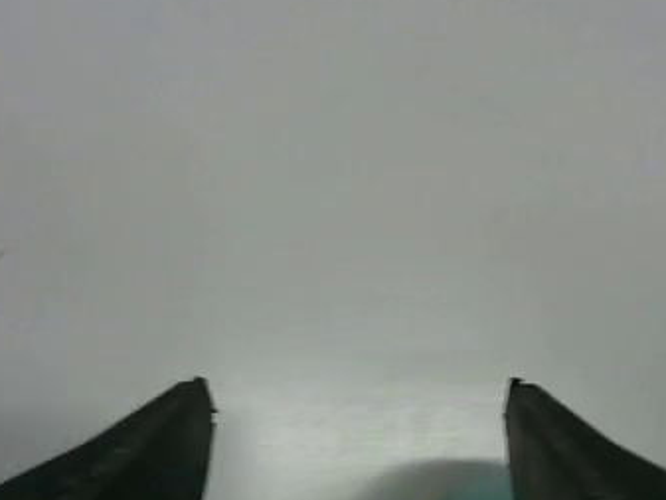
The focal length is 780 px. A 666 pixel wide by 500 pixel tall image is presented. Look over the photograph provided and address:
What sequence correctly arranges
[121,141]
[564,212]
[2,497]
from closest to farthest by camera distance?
[2,497] → [121,141] → [564,212]

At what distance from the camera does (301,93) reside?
1.255 ft

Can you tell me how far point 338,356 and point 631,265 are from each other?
17.3cm

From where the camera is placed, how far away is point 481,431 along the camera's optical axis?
360 millimetres

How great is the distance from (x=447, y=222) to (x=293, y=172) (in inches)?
3.15

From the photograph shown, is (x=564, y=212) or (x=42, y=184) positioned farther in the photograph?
(x=564, y=212)

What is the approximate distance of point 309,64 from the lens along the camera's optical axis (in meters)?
0.388

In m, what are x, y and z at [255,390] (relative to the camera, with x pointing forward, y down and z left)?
(0.338, 0.061, 0.033)

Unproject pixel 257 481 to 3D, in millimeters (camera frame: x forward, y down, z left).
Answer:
(327, 99, 32)

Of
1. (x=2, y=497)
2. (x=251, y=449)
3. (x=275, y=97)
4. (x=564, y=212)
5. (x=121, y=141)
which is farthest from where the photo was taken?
(x=564, y=212)

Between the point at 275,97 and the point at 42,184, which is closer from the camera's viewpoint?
the point at 42,184

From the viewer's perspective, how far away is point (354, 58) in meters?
0.396

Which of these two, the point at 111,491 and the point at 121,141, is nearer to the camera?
the point at 111,491

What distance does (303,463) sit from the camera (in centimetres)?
33.4

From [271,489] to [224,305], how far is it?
0.082m

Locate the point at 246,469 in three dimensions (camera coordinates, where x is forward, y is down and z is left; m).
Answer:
(0.327, 0.093, 0.037)

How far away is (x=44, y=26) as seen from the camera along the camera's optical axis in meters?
0.357

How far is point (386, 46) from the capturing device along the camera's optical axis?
403 mm

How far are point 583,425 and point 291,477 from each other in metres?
0.239

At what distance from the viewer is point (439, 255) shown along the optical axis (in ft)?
1.243

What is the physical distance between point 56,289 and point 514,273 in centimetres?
21.4

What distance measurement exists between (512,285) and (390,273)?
6.5 cm

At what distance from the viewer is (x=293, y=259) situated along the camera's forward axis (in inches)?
14.10
